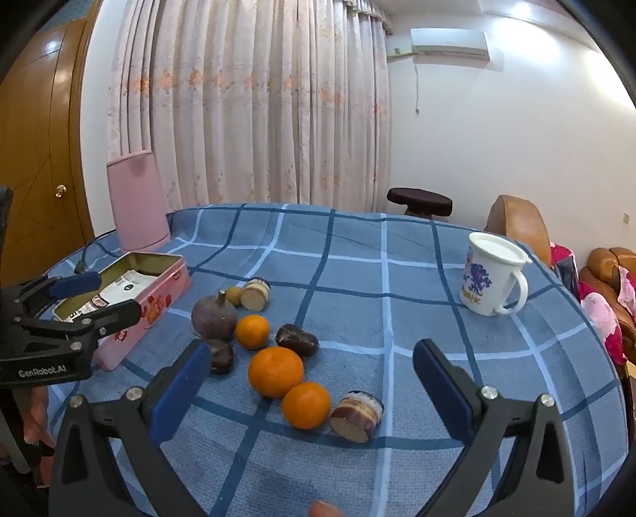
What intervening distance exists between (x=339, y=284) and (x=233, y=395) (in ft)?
0.719

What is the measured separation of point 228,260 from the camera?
0.424 meters

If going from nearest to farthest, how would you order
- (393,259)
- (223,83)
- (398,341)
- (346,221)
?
(398,341), (393,259), (346,221), (223,83)

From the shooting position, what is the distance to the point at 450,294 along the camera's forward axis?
0.334m

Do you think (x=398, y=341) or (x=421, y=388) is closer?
(x=421, y=388)

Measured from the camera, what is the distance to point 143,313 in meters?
0.249

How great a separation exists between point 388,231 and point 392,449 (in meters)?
0.384

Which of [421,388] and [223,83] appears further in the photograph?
[223,83]

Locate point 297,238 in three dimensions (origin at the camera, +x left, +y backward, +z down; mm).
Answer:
(25, -472, -65)

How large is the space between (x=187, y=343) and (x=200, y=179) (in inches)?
43.15

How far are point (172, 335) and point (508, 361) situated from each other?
40.6cm

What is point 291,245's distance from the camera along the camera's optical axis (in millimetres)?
464

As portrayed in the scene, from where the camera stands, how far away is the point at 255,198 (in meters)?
1.452

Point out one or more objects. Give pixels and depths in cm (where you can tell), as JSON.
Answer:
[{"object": "largest", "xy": [276, 370], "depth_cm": 18.4}, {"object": "white printed mug", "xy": [490, 278], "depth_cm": 25.8}, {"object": "open pink tin box", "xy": [130, 294]}, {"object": "purple round fruit", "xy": [214, 316], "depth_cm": 23.1}, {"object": "pink kettle", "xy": [136, 198], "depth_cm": 41.0}]

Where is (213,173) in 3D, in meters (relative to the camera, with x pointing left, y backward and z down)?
(0.526, -1.165, -0.536)

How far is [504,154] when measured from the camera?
5.193 feet

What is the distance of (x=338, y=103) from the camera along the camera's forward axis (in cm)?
160.8

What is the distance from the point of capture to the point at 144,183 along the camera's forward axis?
0.414m
